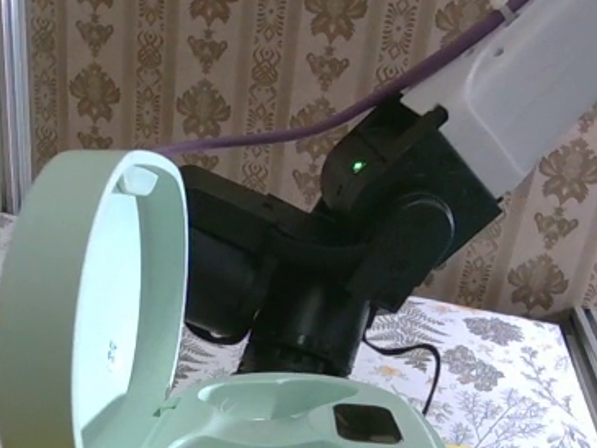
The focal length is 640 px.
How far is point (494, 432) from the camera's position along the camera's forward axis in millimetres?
509

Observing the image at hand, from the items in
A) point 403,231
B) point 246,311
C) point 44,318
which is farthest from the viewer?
point 246,311

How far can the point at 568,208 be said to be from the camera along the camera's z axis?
0.71 m

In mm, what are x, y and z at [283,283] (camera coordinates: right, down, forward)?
(-7, 30, 316)

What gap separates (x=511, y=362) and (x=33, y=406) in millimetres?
606

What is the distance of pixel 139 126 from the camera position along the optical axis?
790 millimetres

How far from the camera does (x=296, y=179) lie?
77.0 centimetres

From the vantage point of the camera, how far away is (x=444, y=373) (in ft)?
1.91

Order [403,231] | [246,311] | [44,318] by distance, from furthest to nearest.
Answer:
[246,311]
[403,231]
[44,318]

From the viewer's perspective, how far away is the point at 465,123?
28.3 cm

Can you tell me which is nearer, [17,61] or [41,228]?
[41,228]

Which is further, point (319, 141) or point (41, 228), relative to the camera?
point (319, 141)

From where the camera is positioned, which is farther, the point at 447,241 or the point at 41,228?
the point at 447,241

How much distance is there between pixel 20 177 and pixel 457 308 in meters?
0.58

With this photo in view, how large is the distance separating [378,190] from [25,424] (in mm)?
227

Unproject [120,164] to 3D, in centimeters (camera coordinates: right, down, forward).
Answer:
(-2.3, -0.8, 8.2)

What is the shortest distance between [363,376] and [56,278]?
51.2cm

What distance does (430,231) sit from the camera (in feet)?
0.92

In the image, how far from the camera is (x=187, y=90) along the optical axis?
763 millimetres

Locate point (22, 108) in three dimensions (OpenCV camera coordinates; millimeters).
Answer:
(-351, -146, 804)

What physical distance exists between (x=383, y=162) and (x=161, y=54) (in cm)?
53.8

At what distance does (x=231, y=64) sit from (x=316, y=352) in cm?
51.1

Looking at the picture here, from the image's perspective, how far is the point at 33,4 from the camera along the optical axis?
2.517 feet
